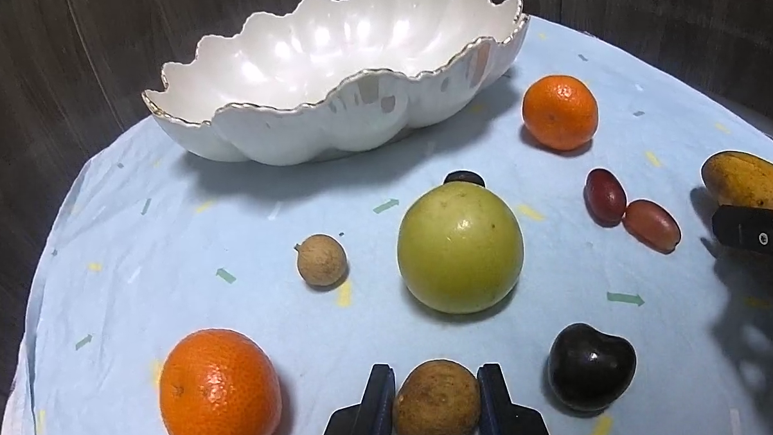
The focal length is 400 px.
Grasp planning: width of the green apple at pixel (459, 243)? About 44 mm.
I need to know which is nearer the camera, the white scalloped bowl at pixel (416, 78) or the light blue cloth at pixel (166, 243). The white scalloped bowl.
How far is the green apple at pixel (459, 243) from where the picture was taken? About 127 mm.
